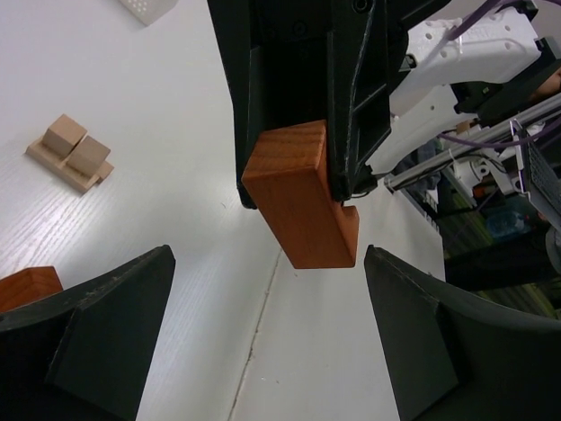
Find the difference in distance from the camera, the surface at (244, 279) versus the surface at (407, 92). Answer: 0.188m.
Work out how far the surface at (227, 49) is from the camera's viewpoint. Answer: 0.156m.
If I'm looking through this camera, how far away is the block at (302, 198)? Answer: 0.130m.
I want the one farther from the camera, the surface at (334, 410) or the surface at (31, 206). Answer: The surface at (334, 410).
From where this photo was taken, how far away is the surface at (459, 330)? Answer: 0.071m.
Estimate how far from the lens the surface at (123, 153) is. Answer: 0.479m.
